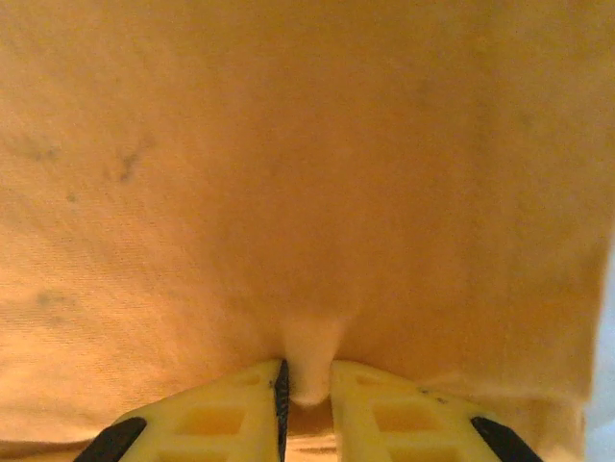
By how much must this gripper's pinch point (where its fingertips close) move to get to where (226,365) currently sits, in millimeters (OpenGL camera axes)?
(-20, 5, 5)

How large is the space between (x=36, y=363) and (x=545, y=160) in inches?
4.65

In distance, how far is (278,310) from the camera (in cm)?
8.4

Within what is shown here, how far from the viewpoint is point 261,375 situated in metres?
0.080

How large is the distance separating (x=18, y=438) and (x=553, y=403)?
0.460ft

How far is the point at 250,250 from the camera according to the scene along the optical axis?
0.079 metres

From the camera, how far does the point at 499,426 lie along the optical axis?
6.1cm

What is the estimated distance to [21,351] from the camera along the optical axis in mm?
86

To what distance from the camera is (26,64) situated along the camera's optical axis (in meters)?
0.064

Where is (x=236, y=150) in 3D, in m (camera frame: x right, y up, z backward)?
(-0.013, 0.016, -0.071)

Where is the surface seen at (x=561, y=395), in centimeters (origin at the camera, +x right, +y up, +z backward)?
(6.1, -3.9, -9.0)

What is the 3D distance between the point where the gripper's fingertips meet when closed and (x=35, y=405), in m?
0.070

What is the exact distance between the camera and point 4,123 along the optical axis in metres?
0.067

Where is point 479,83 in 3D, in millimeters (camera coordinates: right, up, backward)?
(30, 26, -65)

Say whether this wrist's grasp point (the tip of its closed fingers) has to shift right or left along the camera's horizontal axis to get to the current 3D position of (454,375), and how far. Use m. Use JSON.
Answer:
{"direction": "right", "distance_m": 0.033}

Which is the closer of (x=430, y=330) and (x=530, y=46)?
(x=530, y=46)

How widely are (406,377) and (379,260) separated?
30 mm

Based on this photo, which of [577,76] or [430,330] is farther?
[430,330]

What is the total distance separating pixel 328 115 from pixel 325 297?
3.8 centimetres

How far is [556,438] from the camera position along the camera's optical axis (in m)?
0.096

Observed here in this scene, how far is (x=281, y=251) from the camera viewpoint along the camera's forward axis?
0.079m

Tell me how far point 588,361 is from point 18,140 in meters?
0.126

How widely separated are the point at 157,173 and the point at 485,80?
0.062 m
